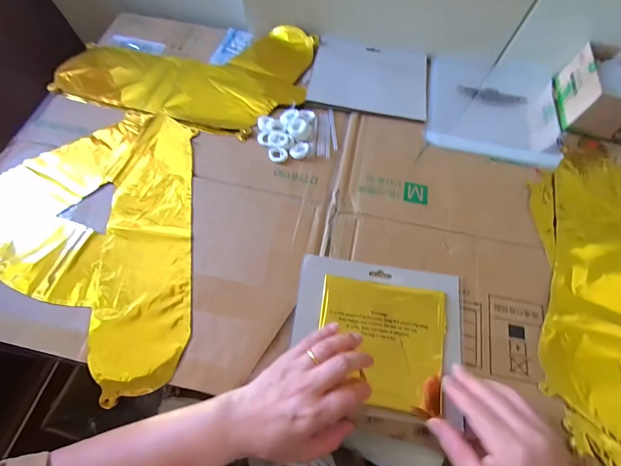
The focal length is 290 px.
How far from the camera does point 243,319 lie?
0.345 meters

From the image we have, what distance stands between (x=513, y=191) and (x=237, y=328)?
1.377ft

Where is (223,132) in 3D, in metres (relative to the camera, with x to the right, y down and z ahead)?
(-0.134, -0.156, 0.453)

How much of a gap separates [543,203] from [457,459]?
0.346 m

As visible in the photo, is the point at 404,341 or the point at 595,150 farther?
the point at 595,150

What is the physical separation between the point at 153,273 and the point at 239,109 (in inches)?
10.93

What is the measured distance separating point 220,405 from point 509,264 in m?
0.371

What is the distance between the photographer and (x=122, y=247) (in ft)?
1.237

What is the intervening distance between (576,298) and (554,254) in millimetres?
57

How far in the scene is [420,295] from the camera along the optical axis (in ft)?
1.147

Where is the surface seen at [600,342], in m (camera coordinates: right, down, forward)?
(0.337, 0.127, 0.335)

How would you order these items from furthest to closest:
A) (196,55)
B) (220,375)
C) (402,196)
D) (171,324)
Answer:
(196,55), (402,196), (171,324), (220,375)

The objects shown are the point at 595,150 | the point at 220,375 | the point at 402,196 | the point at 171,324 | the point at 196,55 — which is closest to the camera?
the point at 220,375

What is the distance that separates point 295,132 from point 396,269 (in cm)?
24.7

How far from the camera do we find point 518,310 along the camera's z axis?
1.154ft

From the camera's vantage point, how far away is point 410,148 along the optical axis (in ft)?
1.451

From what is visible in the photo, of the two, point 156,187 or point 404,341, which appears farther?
point 156,187

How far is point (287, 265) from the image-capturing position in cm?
36.6

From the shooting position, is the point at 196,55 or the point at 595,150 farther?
the point at 196,55

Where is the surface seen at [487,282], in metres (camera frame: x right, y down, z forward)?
(0.223, 0.062, 0.365)

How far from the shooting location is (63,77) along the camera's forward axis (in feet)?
1.621

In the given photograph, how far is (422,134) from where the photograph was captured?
17.75 inches

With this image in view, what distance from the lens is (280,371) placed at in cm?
28.6
